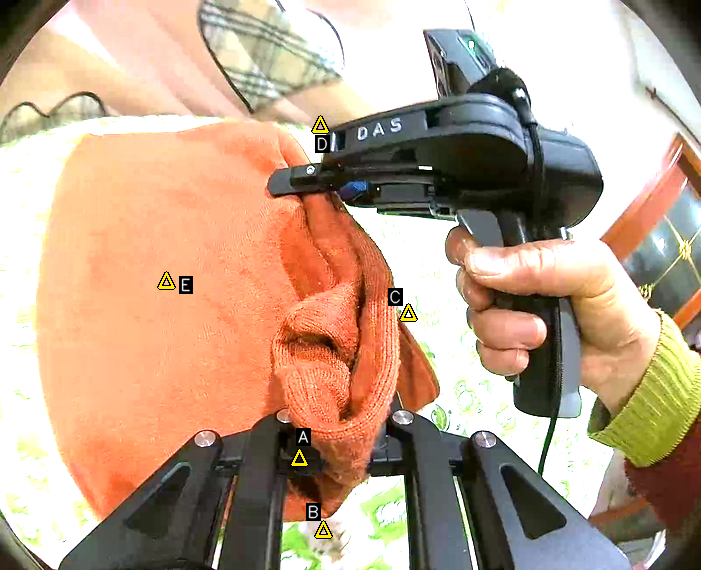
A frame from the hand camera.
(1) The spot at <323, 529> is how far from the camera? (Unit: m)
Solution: About 0.116m.
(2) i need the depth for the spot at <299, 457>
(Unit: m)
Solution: About 0.071m.
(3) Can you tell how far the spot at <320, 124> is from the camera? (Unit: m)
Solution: About 0.345m.
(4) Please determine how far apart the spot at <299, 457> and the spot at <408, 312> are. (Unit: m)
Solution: About 0.164m.
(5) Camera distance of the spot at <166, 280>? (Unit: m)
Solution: About 0.122m.
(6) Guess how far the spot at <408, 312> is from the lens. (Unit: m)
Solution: About 0.217m.
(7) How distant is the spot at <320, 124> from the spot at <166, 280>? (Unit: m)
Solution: About 0.336m.
